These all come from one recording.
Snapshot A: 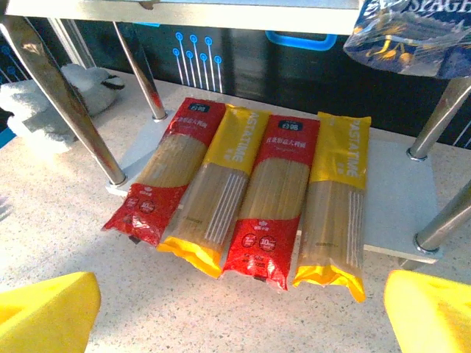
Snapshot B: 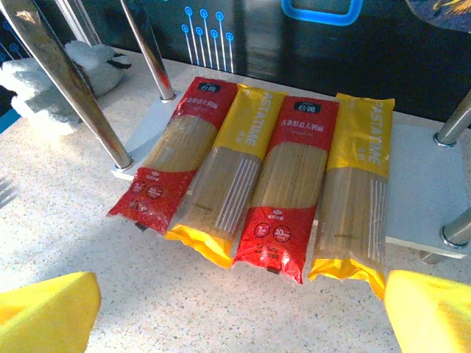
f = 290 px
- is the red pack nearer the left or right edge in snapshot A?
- left
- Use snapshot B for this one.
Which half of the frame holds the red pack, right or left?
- left
